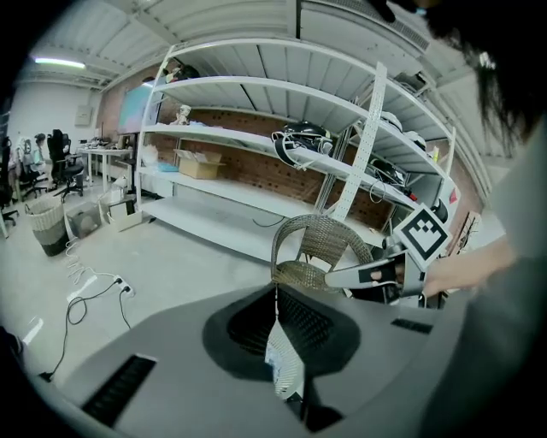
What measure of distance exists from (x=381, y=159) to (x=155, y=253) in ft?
8.18

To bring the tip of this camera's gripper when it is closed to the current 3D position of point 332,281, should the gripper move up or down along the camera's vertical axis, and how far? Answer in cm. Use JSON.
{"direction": "down", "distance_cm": 4.1}

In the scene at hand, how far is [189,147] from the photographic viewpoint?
1422 millimetres

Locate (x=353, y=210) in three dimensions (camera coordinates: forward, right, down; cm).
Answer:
(146.8, 102.5, -12.2)

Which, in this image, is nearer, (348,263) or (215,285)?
(215,285)

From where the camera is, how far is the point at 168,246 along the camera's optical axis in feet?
3.25

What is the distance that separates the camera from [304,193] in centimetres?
147.9

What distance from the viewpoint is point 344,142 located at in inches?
45.11

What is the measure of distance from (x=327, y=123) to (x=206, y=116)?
144.9 centimetres

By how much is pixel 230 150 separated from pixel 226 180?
1.260 ft

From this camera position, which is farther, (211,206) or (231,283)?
(211,206)

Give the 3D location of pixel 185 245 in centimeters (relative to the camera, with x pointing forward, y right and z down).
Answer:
(108.7, -82.9, 24.5)

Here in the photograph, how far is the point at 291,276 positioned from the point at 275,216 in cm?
101.6

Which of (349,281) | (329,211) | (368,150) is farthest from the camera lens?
(329,211)

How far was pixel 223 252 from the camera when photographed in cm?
118.1

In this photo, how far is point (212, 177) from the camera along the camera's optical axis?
113.6 centimetres

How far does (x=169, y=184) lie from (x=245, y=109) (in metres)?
1.46

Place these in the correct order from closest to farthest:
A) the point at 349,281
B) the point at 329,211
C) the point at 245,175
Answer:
the point at 349,281 < the point at 329,211 < the point at 245,175

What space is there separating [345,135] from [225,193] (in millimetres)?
1353

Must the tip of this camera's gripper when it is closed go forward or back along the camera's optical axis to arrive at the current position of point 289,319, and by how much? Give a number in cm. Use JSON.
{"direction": "back", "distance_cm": 2.0}

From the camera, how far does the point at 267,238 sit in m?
1.32

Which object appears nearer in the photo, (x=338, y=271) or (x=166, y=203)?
(x=338, y=271)

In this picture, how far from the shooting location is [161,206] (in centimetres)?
123.2

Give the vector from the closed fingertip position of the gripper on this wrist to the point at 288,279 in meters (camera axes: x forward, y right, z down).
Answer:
(0.486, 0.071, 0.236)

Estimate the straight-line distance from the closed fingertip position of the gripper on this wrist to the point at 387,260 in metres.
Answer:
0.14

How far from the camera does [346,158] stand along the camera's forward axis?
1.25 meters

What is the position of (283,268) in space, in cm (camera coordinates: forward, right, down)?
(66.9, 5.9, 25.9)
